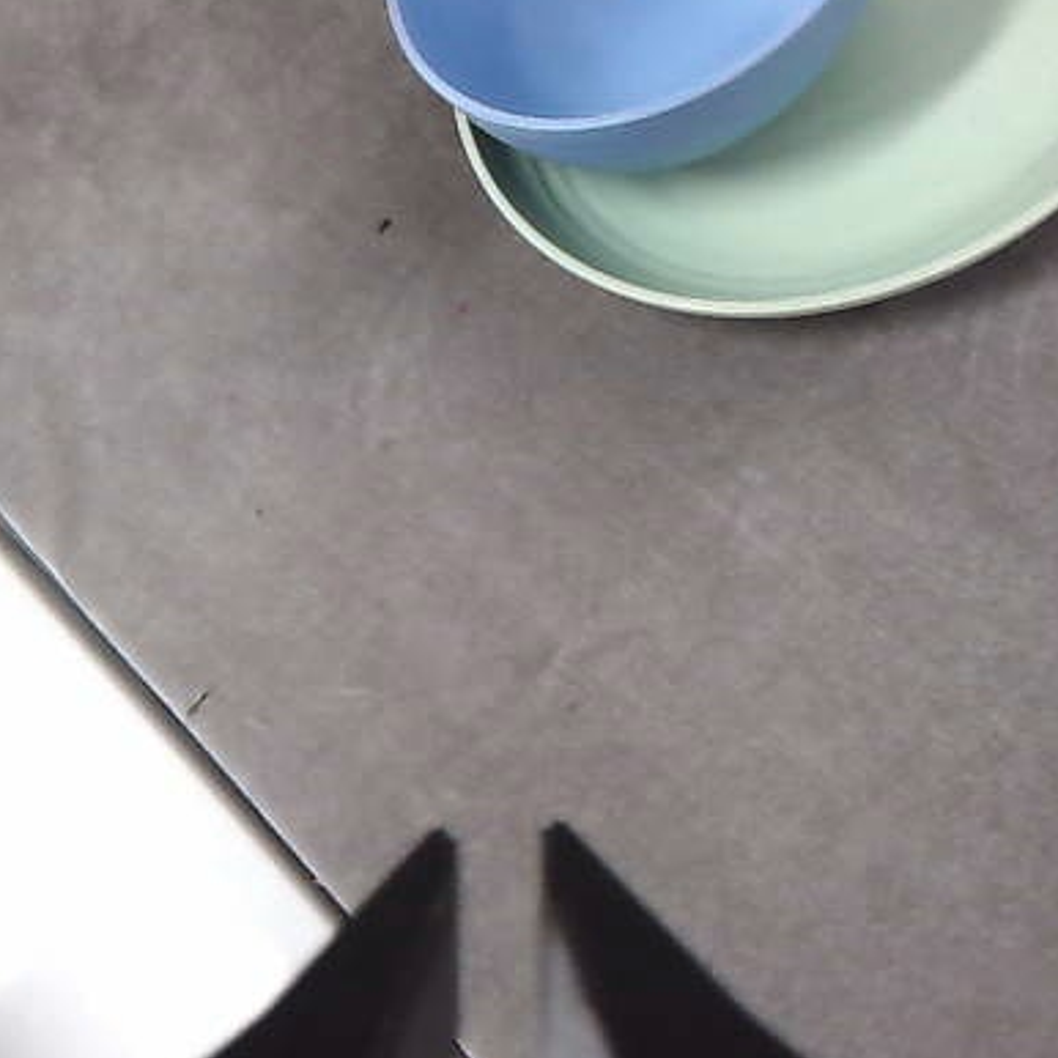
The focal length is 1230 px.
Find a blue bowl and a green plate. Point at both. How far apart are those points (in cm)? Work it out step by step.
Blue bowl: pixel (609, 42), depth ≈ 36.2 cm
Green plate: pixel (1015, 47), depth ≈ 31.8 cm
Offset in the image plane ≈ 10.2 cm
Depth offset = 36.2 - 31.8 = 4.4 cm
Distance = √(offset in the image plane² + depth offset²) = √(10.2² + 4.4²) = 11.1 cm
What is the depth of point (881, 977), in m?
0.279
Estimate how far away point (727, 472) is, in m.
0.324
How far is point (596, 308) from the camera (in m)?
0.354
